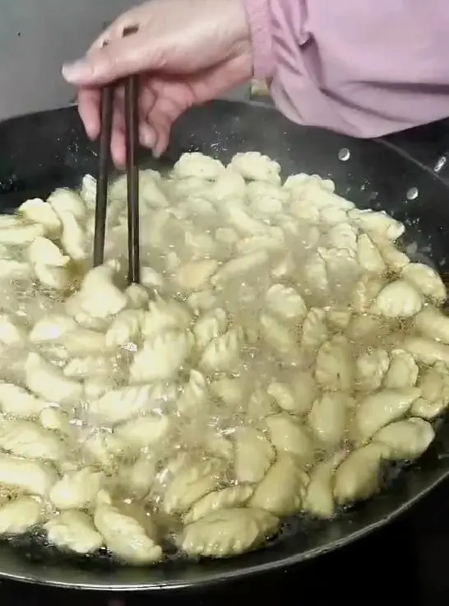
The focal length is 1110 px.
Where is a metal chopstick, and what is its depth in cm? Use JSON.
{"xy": [133, 173], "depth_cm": 91.1}
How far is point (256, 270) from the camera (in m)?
0.980
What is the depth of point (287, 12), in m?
0.888
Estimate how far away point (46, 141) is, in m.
1.090
